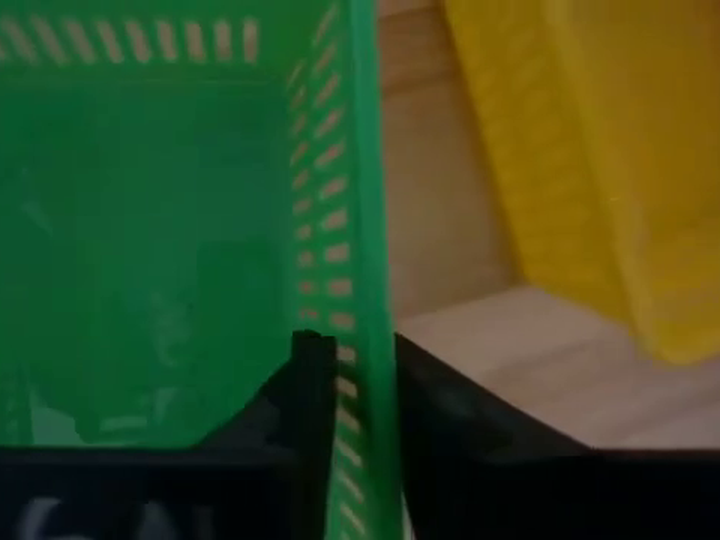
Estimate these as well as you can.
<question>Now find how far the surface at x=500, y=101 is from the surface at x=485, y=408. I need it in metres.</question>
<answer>0.093 m</answer>
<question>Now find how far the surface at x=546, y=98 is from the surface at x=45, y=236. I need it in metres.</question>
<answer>0.131 m</answer>
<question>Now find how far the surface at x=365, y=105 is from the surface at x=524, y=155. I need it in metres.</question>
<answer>0.062 m</answer>
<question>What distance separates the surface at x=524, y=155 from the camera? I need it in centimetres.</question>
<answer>13.0 cm</answer>
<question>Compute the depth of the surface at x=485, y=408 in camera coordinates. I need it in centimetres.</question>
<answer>7.2 cm</answer>
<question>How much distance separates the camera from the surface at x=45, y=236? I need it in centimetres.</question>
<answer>12.6 cm</answer>
